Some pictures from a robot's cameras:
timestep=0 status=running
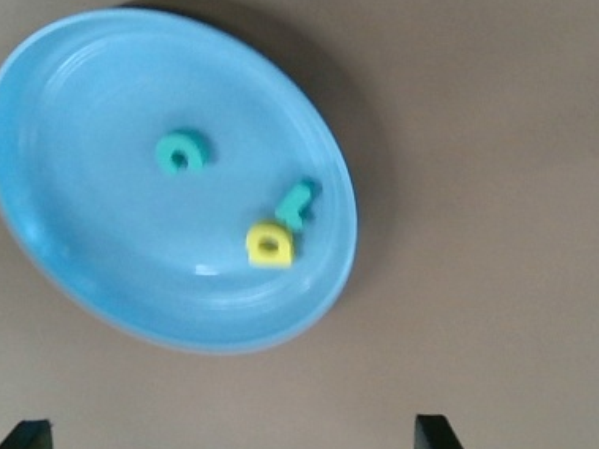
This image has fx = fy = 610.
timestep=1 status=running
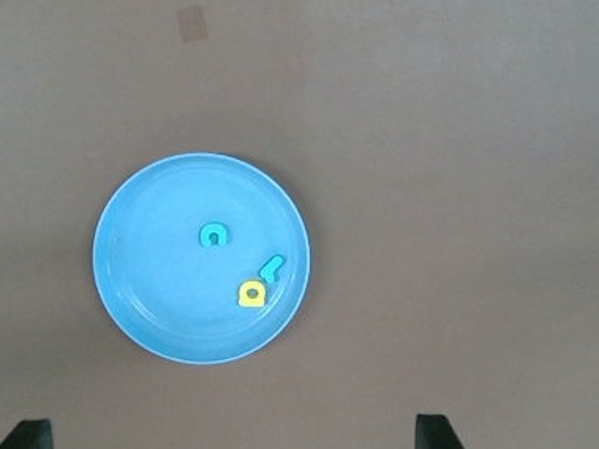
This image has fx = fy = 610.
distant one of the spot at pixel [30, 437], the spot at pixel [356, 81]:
spot at pixel [356, 81]
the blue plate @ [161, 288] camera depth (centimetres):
57.9
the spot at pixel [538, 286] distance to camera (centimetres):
60.8
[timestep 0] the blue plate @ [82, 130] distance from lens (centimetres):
31.1
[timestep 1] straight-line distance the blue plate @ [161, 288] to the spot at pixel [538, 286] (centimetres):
36.4
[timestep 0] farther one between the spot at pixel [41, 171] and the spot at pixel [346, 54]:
spot at pixel [41, 171]
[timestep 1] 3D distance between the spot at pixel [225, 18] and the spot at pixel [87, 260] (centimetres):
25.9
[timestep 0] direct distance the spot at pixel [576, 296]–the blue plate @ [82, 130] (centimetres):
26.1
